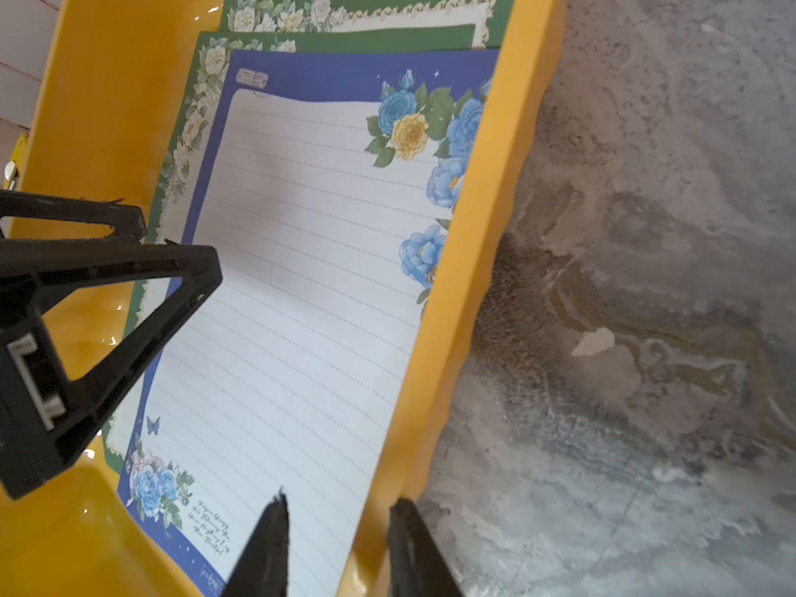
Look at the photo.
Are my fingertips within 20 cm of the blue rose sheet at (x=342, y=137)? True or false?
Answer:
true
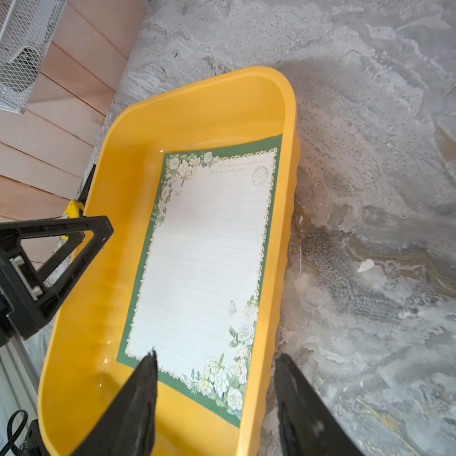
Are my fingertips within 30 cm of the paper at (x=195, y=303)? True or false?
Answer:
true
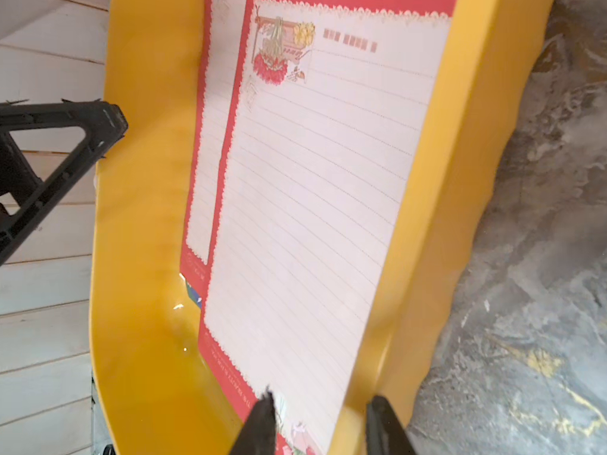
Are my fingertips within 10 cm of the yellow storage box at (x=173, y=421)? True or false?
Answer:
false
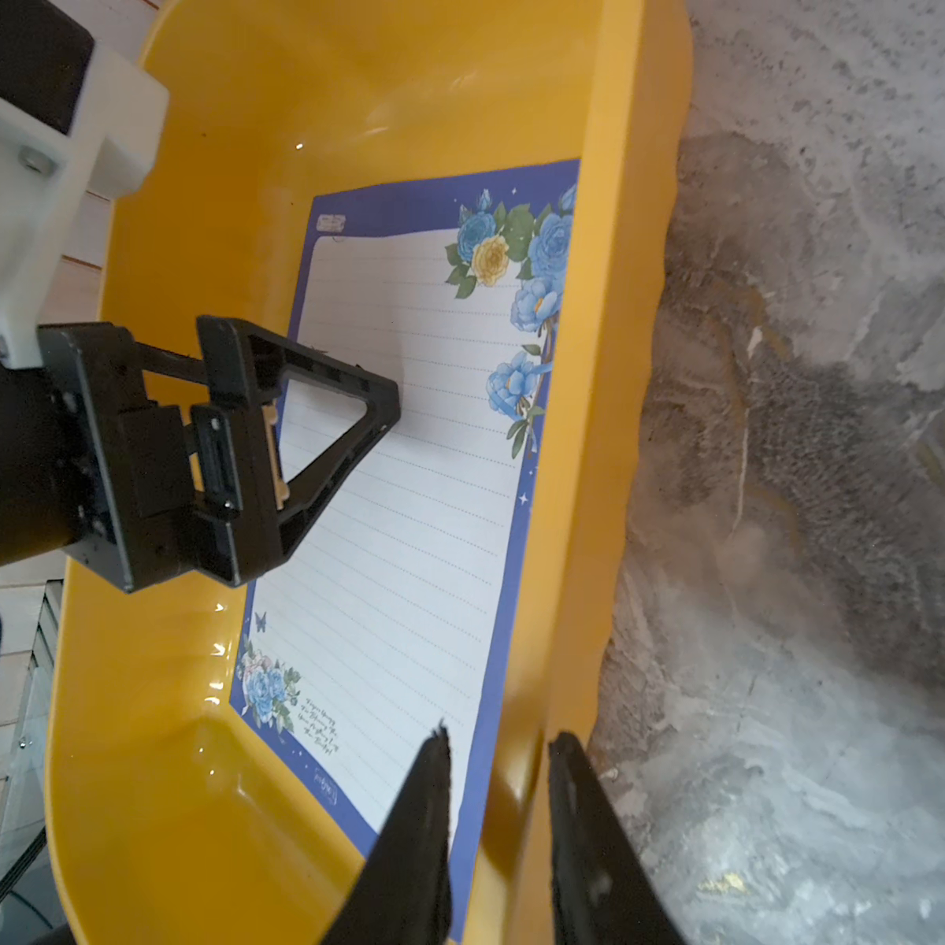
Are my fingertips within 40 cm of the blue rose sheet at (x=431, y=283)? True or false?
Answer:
true
